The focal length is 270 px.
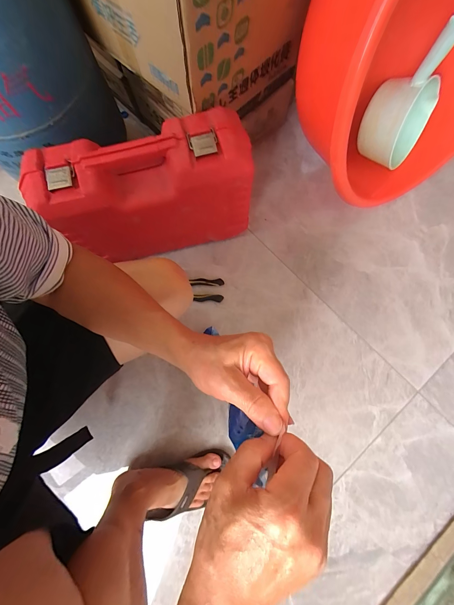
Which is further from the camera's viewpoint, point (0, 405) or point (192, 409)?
point (192, 409)

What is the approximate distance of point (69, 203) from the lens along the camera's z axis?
0.47m

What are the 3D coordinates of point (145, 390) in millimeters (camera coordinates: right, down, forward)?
(-200, 216, 669)

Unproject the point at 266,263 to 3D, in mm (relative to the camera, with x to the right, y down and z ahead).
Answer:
(106, -103, 724)

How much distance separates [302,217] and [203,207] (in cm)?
32.7

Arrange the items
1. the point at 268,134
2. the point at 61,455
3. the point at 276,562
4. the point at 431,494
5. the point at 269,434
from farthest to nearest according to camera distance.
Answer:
1. the point at 268,134
2. the point at 431,494
3. the point at 61,455
4. the point at 269,434
5. the point at 276,562

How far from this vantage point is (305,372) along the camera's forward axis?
2.204 ft

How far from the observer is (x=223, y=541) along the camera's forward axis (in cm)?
17.8

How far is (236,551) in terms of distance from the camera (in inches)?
6.78

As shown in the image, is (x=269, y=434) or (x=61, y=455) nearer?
(x=269, y=434)

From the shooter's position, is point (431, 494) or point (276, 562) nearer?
point (276, 562)

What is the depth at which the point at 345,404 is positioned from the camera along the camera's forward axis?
65.0 cm

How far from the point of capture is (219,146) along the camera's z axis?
0.47 meters

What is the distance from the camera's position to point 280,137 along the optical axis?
33.22 inches

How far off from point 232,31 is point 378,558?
1025 mm

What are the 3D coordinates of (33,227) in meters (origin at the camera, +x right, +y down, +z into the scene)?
(-0.212, -0.082, 0.299)

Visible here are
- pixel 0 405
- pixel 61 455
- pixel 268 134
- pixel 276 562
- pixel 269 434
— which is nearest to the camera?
pixel 276 562

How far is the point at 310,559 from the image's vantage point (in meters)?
0.17

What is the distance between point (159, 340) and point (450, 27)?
0.80m

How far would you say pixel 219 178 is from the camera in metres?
0.47

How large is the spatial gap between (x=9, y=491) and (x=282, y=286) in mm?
638

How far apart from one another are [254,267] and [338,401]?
0.39 meters

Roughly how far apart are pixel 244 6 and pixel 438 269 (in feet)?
2.36
